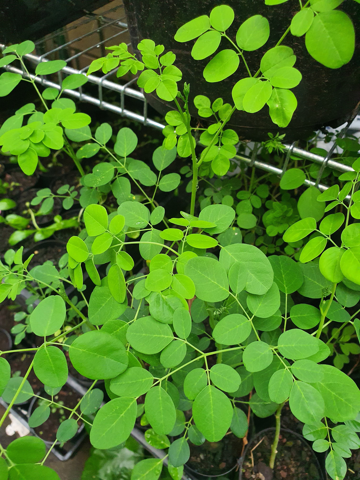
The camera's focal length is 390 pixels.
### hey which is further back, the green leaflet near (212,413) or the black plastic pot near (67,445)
the black plastic pot

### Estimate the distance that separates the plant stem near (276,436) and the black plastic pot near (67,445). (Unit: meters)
0.24m

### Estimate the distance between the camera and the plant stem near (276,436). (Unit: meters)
0.34m

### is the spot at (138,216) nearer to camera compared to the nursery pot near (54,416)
yes

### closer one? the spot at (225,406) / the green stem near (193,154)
the spot at (225,406)

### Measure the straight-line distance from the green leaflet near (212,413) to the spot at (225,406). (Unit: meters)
0.01m

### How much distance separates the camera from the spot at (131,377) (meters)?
0.24m

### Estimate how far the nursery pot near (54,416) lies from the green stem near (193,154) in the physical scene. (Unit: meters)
0.35m

